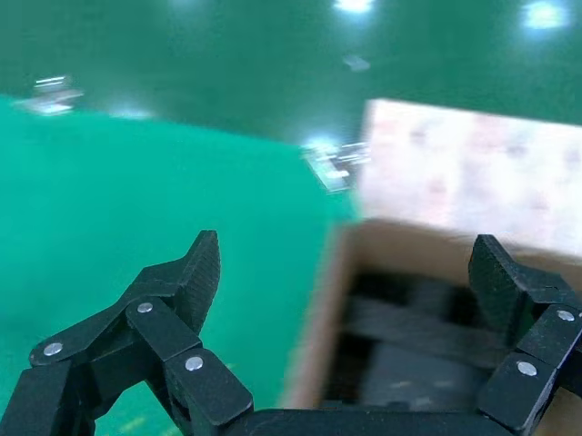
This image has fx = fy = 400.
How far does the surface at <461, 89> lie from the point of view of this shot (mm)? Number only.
540
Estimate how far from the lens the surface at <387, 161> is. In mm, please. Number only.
541
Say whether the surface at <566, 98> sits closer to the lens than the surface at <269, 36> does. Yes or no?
yes
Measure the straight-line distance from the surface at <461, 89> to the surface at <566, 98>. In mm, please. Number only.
135
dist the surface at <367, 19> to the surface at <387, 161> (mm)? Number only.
230
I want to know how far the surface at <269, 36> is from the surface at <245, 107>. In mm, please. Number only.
125
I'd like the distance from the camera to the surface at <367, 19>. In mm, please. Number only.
595
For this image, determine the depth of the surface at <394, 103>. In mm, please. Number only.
558
